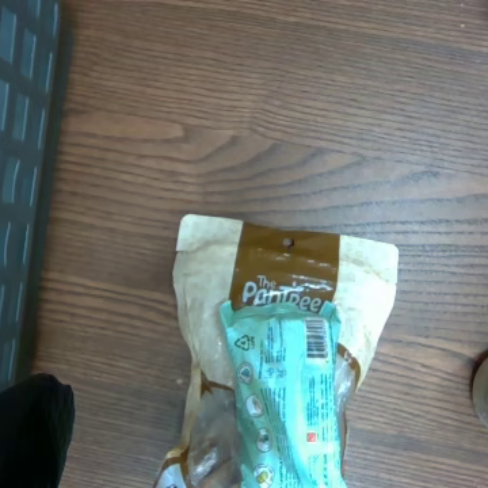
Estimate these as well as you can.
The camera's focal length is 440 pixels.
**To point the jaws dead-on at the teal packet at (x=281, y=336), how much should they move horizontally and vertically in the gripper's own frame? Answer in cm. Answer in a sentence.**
To center the teal packet at (x=281, y=336) on the tool axis, the gripper moves 0.2 cm right and 9.5 cm down.

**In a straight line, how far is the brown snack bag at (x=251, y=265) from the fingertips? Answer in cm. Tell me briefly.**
roughly 19.9 cm

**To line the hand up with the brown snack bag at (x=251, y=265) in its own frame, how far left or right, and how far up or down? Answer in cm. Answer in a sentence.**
Move the gripper 1.7 cm left and 6.8 cm down.

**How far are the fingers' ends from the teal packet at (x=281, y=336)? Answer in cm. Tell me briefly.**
Around 17.2 cm, I'd say.

